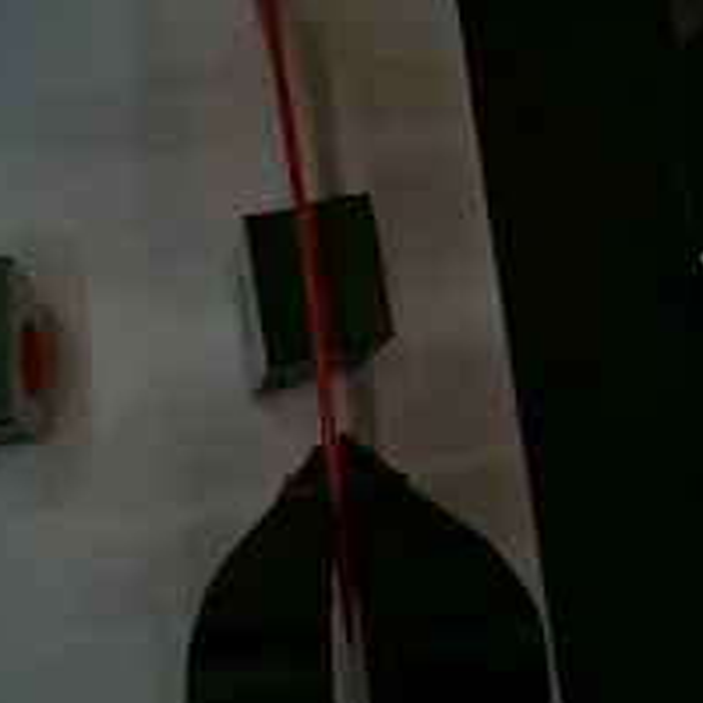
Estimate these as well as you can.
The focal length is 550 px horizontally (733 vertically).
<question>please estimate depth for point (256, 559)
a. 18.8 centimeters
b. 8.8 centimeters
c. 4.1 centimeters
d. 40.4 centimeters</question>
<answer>b</answer>
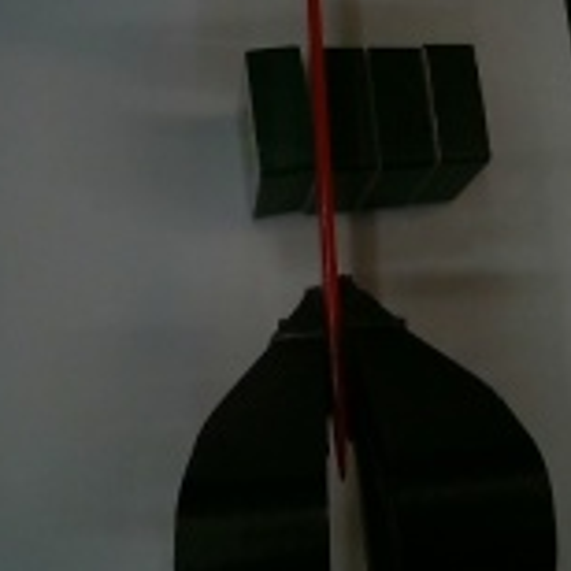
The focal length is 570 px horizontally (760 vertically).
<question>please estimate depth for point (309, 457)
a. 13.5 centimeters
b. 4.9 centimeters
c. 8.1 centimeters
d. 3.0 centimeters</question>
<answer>c</answer>
